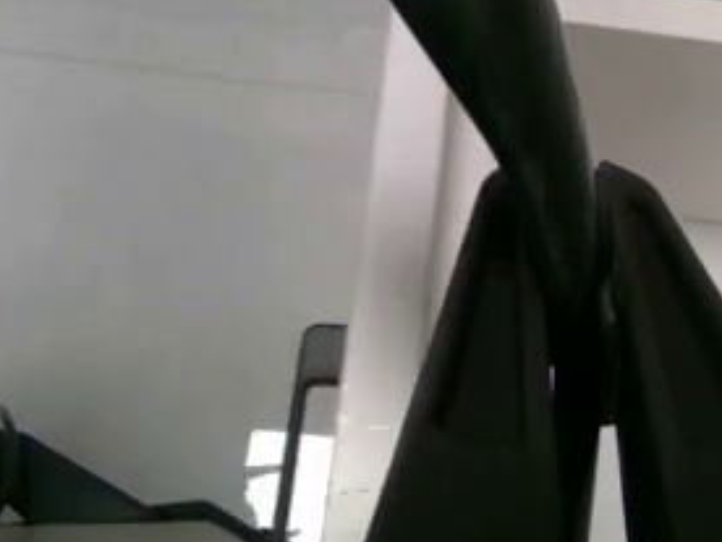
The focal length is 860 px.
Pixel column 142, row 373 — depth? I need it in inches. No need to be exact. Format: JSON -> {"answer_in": 29}
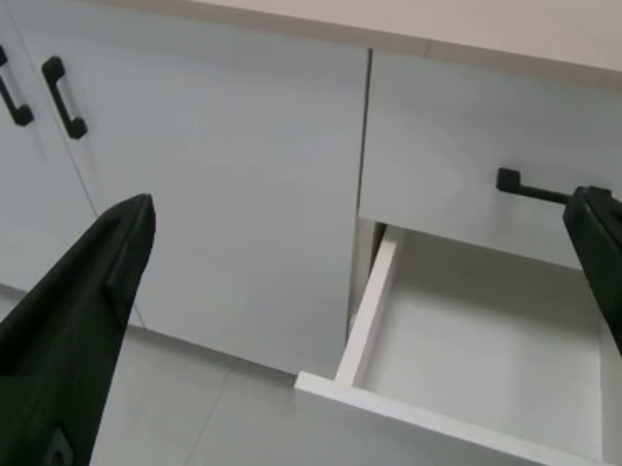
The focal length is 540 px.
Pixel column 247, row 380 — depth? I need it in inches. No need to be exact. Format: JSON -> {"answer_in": 41}
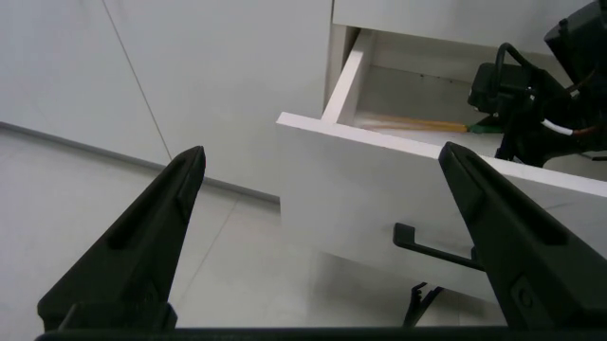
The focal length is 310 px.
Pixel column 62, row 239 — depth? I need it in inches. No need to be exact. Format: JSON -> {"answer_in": 31}
